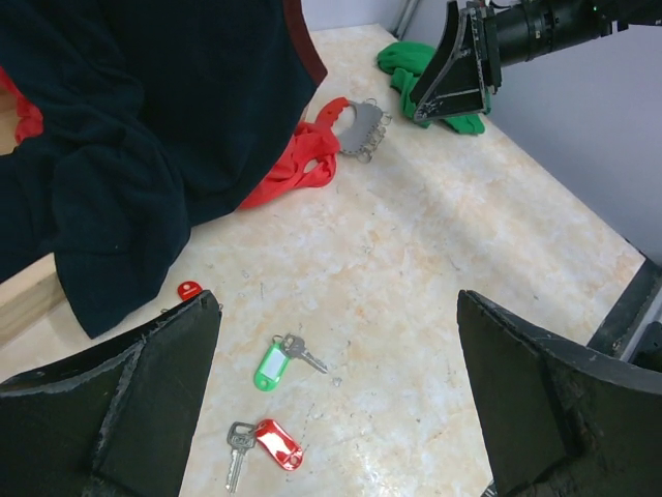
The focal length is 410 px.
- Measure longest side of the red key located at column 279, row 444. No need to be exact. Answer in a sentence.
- Lengthwise, the red key located at column 279, row 444 comes in at around 0.05 meters.
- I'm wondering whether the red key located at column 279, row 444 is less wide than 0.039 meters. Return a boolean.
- true
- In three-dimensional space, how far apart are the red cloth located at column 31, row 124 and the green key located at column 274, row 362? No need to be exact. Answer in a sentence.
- The estimated distance from the green key located at column 274, row 362 to the red cloth located at column 31, row 124 is 0.34 meters.
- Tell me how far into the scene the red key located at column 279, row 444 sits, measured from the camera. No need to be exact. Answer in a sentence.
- The red key located at column 279, row 444 sits 0.34 meters from the camera.
